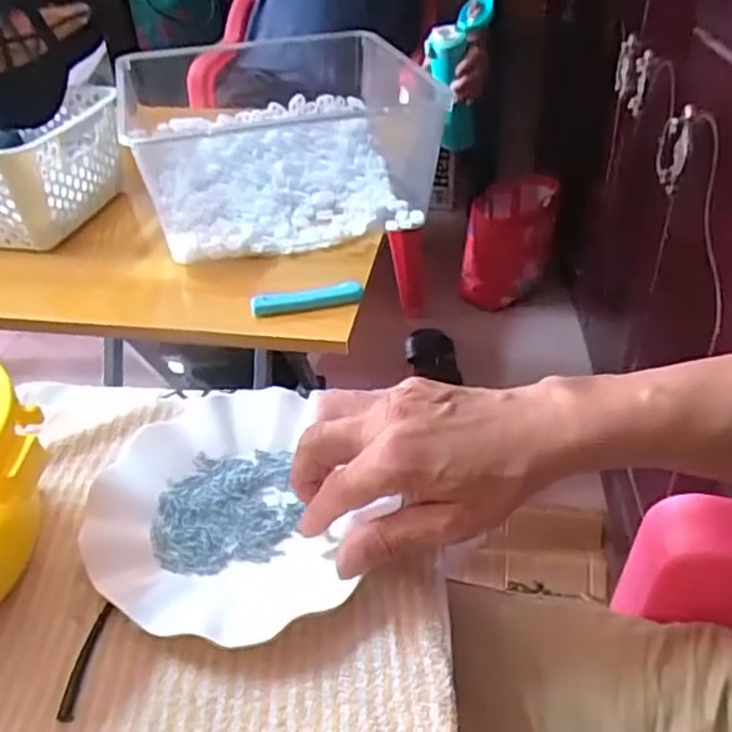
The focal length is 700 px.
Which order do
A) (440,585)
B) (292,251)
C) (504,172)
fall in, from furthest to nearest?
1. (504,172)
2. (292,251)
3. (440,585)

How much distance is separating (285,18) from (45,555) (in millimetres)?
1341

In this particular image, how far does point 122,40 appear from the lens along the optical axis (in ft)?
5.560

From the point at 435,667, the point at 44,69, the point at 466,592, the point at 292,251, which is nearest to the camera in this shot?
the point at 435,667

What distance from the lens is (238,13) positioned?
4.762 feet

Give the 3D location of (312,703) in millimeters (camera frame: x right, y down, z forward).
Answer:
(-26, 164, 341)

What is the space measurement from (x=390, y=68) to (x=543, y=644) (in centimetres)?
86.4

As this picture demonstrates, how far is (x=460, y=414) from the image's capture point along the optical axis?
0.365m

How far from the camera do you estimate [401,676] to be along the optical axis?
349mm

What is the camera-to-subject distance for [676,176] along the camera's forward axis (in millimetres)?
753

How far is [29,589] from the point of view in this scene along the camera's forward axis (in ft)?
1.324

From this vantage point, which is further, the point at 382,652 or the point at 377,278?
the point at 377,278

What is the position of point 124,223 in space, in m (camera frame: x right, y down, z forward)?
(-0.287, -0.169, 0.835)

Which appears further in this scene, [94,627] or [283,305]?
[283,305]

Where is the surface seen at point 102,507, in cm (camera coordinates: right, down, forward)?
(-15.9, 8.5, 42.5)

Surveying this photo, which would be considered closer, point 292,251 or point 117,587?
point 117,587

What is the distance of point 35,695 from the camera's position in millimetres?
349

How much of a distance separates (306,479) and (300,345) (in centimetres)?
23.2

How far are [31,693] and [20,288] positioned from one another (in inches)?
17.27

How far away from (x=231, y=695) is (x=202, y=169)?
1.935 feet

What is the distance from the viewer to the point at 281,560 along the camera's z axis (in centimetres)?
40.5

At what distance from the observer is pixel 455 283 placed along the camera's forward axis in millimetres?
1525

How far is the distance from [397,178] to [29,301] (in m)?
0.418
